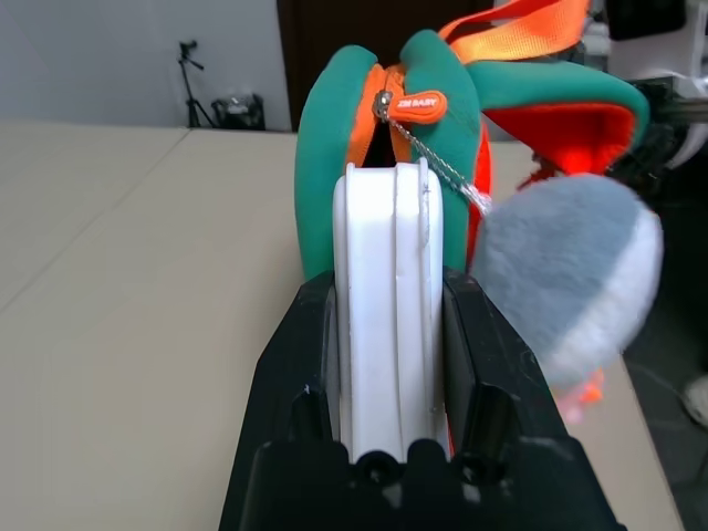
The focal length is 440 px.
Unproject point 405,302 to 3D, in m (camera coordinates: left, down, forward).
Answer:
(-0.013, 0.009, 0.112)

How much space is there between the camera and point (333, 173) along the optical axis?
207 mm

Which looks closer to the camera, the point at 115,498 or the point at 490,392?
the point at 490,392

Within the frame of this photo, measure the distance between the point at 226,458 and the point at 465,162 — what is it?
0.832ft

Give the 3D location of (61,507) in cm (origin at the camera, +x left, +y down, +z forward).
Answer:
(18.6, 15.2, 27.4)

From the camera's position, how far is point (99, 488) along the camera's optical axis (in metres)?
0.28

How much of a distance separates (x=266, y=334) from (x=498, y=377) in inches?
12.96

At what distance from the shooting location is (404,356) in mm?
113

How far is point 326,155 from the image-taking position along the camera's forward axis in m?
0.21

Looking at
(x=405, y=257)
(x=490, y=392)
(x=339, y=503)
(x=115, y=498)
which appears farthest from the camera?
(x=115, y=498)

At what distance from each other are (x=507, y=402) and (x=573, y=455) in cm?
1.5

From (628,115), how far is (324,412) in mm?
206

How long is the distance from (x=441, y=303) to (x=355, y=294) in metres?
0.02

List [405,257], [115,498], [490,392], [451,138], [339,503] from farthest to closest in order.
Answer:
[115,498] → [451,138] → [405,257] → [490,392] → [339,503]

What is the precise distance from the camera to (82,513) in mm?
272

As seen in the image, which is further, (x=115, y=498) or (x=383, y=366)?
(x=115, y=498)

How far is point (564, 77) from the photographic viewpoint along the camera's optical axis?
0.20 m

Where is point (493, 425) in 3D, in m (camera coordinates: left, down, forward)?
(-0.025, 0.029, 0.079)

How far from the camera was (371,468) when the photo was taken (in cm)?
6.3

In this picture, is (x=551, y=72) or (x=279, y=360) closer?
(x=279, y=360)

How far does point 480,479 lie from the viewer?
2.42 inches

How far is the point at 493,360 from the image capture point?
0.08 meters

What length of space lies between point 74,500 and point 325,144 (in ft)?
0.90
